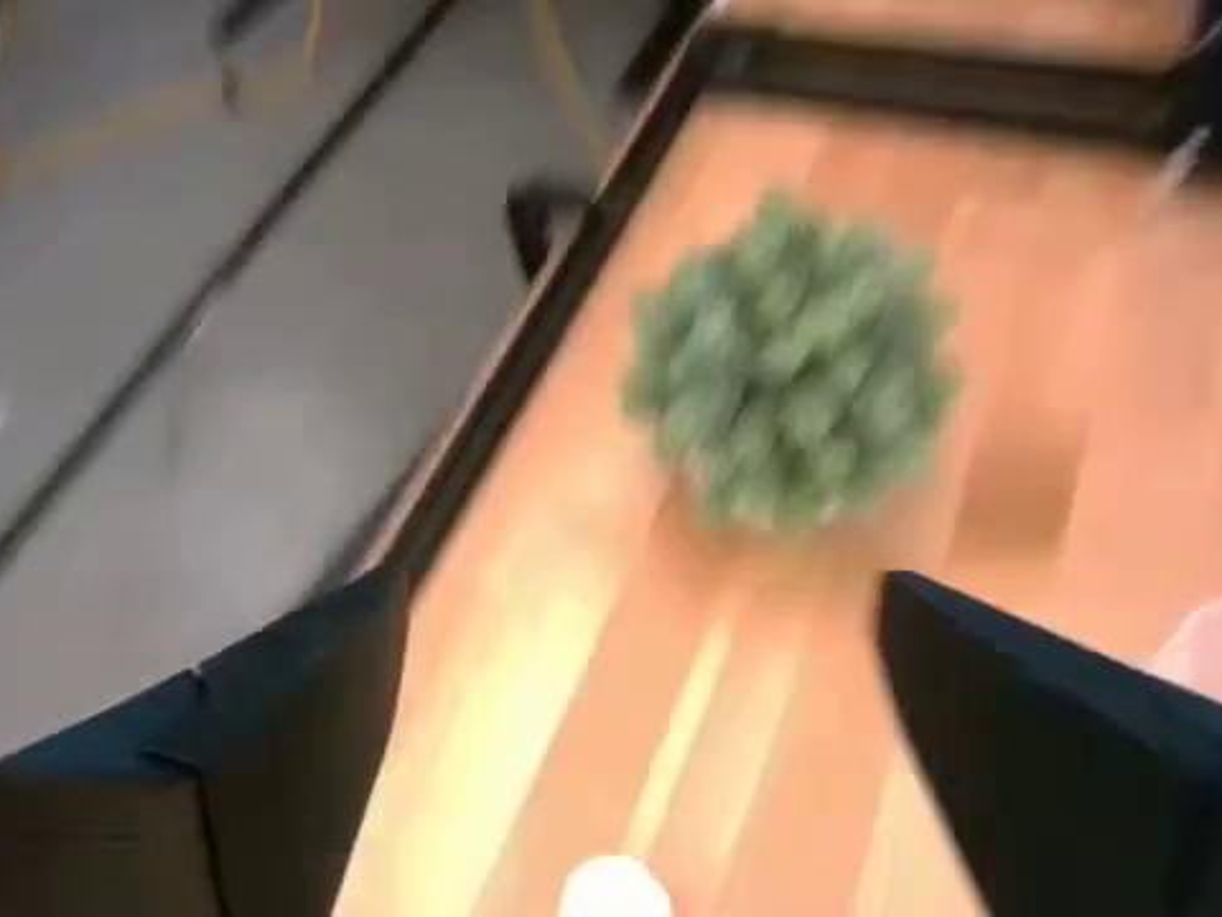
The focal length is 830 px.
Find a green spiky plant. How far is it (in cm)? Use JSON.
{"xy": [787, 383], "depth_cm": 33.3}
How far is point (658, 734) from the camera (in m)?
0.384
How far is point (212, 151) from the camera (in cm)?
234.0
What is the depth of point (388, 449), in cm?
165.7
